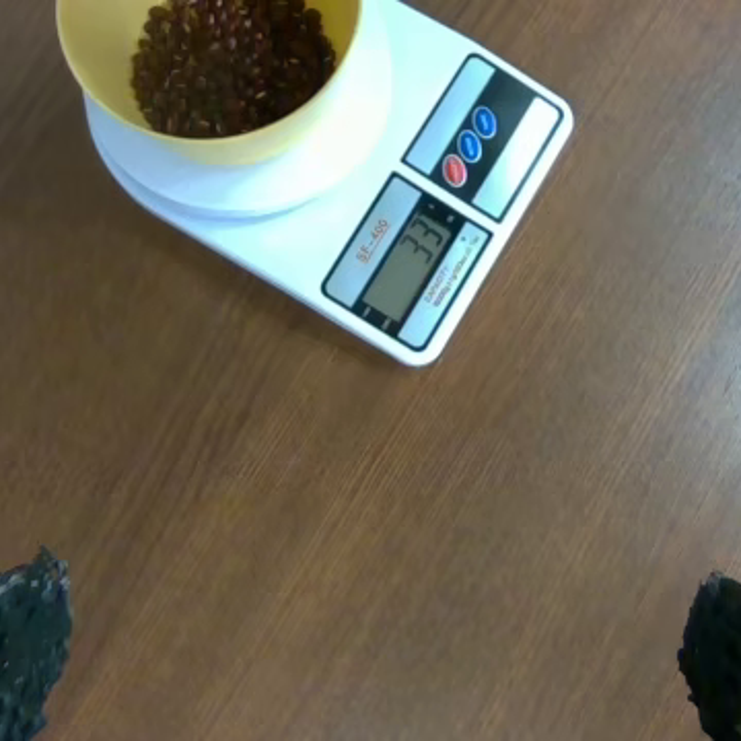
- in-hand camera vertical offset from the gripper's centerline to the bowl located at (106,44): up 7.3 centimeters
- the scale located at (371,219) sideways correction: left 0.7 centimeters
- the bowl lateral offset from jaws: left 11.9 centimeters
